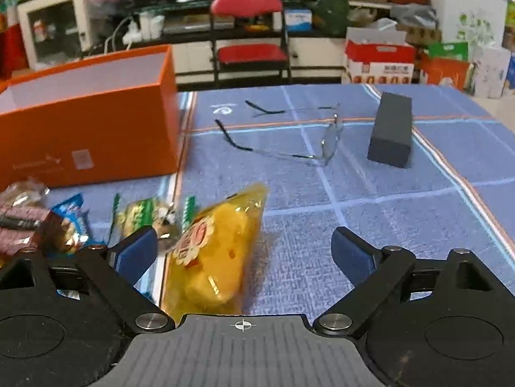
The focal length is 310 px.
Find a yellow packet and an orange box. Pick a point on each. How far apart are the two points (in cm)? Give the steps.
Yellow packet: at (209, 262), depth ≈ 18.5 cm
Orange box: at (99, 118), depth ≈ 28.1 cm
Gap across the image ≈ 15.9 cm
Depth gap = 28.1 − 18.5 = 9.6 cm
Straight-line distance = √(gap across the image² + depth gap²) = √(15.9² + 9.6²) = 18.6 cm
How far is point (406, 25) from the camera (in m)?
1.382
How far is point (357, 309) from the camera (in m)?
0.061
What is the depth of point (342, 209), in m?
0.279
